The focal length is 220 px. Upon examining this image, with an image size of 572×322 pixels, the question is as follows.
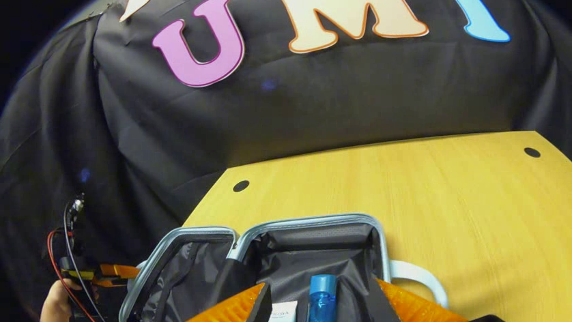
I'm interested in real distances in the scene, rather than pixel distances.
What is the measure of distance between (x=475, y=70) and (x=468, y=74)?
0.035 m

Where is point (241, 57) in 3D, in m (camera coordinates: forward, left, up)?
(0.521, 0.127, 0.319)

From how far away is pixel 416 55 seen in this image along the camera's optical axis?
0.447m

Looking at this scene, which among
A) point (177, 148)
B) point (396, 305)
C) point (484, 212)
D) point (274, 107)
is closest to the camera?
point (396, 305)

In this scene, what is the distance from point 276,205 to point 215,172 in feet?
1.165

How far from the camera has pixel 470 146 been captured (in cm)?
46.1

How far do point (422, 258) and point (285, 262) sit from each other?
0.735ft

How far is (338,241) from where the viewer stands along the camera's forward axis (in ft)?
0.990

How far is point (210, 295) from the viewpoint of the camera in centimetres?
23.5

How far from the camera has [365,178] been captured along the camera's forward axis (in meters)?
0.476

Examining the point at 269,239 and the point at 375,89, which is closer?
the point at 269,239

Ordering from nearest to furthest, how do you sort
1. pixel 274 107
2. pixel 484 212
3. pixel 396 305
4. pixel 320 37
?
1. pixel 396 305
2. pixel 484 212
3. pixel 320 37
4. pixel 274 107

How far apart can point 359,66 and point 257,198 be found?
1.533ft

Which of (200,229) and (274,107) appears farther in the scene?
(274,107)

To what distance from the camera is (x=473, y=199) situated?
30.7cm

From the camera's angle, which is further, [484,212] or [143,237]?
[143,237]

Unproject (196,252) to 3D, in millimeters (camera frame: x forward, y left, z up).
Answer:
(365, 180, -190)

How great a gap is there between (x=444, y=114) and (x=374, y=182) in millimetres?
344

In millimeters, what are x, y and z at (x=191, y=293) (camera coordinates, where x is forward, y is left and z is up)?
(287, 177, -248)

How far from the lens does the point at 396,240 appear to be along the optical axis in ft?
0.981

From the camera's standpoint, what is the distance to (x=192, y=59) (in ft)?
1.754

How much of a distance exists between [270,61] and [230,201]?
1.436 ft

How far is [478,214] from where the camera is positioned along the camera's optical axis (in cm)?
27.3
